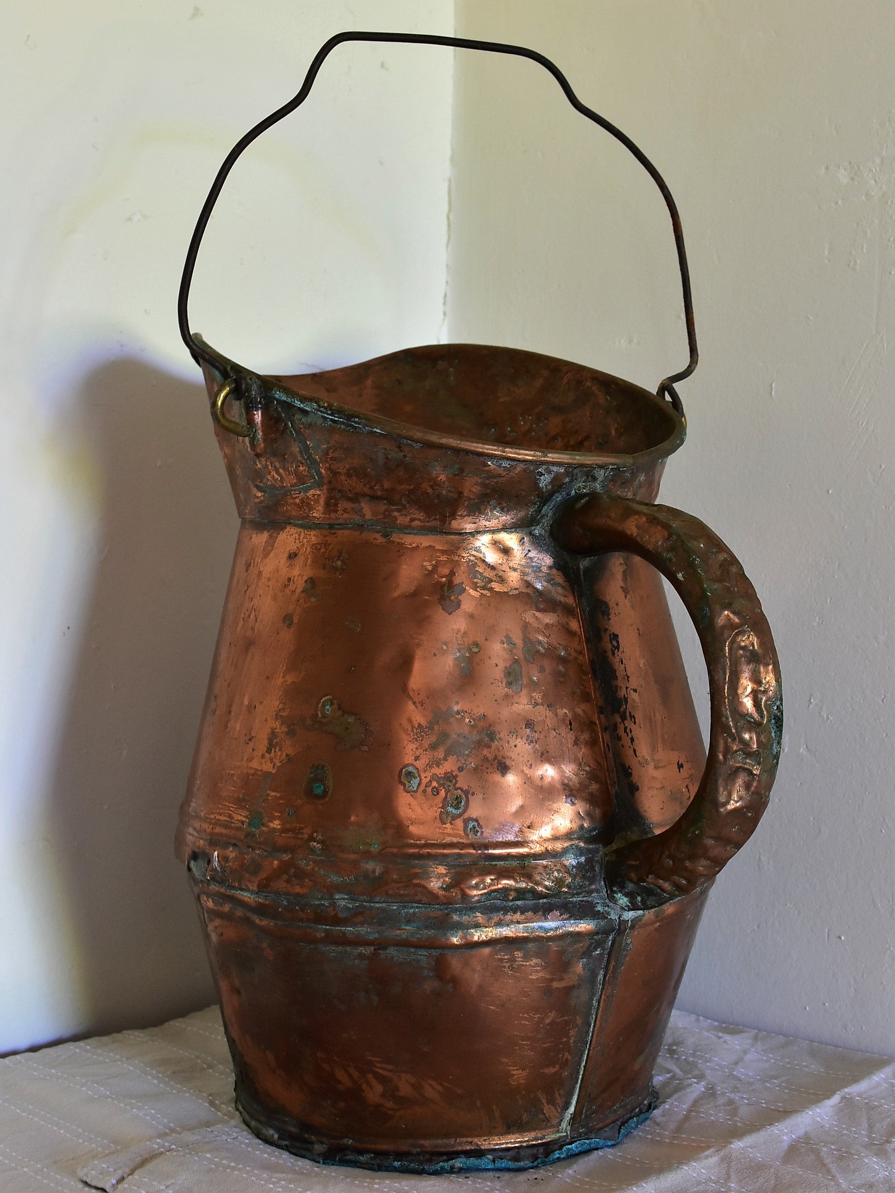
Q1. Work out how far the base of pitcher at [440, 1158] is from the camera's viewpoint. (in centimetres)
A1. 76.7

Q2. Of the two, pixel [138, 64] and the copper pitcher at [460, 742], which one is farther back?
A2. pixel [138, 64]

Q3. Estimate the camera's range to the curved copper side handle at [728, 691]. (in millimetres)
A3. 739

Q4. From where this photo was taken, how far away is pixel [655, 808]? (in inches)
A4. 30.8

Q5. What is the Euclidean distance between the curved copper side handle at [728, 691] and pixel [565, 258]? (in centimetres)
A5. 42.2

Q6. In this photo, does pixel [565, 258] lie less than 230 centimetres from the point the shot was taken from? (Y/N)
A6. Y

